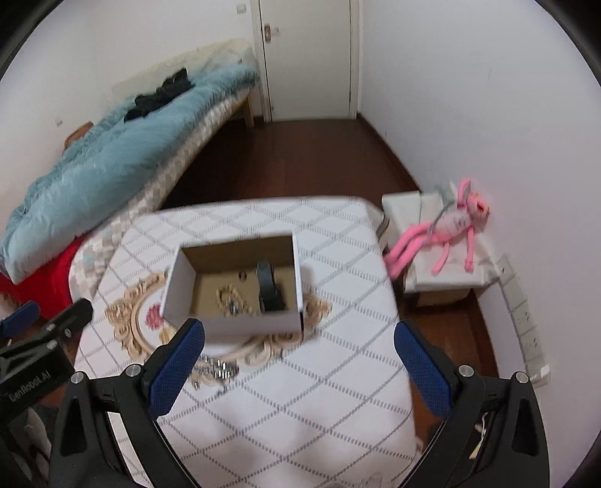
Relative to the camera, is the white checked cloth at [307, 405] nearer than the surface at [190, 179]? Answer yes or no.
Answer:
Yes.
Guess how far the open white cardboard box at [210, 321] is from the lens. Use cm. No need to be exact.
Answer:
25 cm.
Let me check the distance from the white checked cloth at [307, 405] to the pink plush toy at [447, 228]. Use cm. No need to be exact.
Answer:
69 cm.
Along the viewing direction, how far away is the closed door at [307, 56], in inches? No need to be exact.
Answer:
58 in.
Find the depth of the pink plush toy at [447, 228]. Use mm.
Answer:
651 mm.
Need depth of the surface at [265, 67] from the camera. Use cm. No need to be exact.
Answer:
153 cm.
